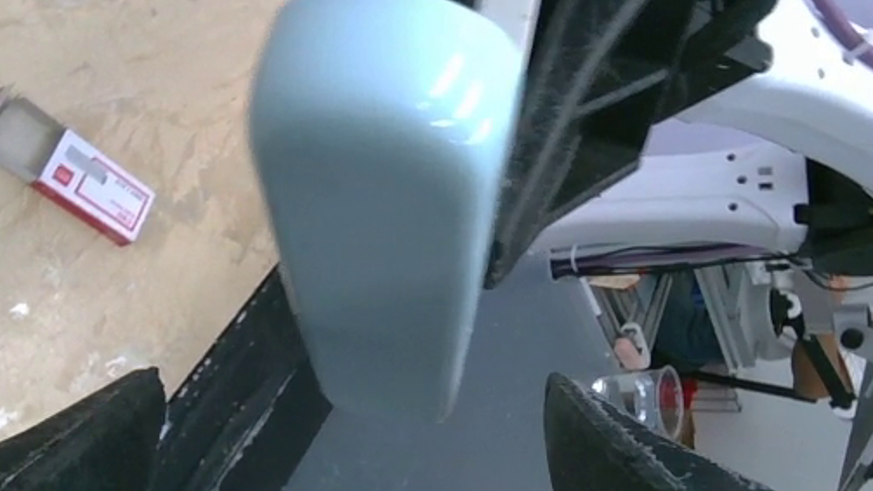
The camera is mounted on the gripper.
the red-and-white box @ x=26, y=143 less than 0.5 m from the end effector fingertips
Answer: Yep
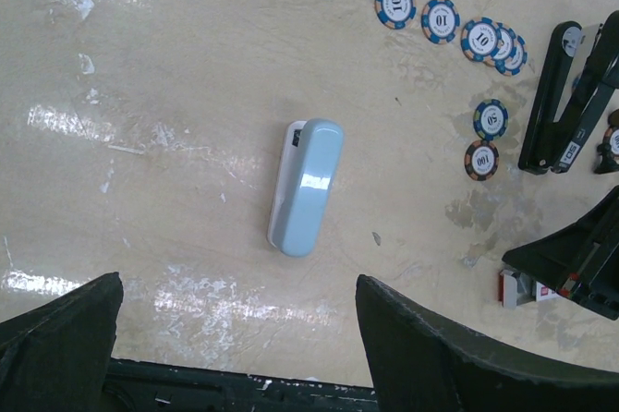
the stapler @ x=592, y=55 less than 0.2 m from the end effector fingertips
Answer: Nope
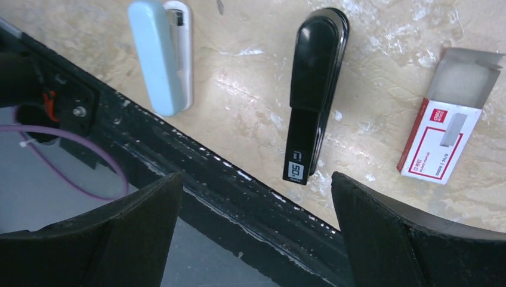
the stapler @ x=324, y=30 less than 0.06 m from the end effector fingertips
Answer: Nope
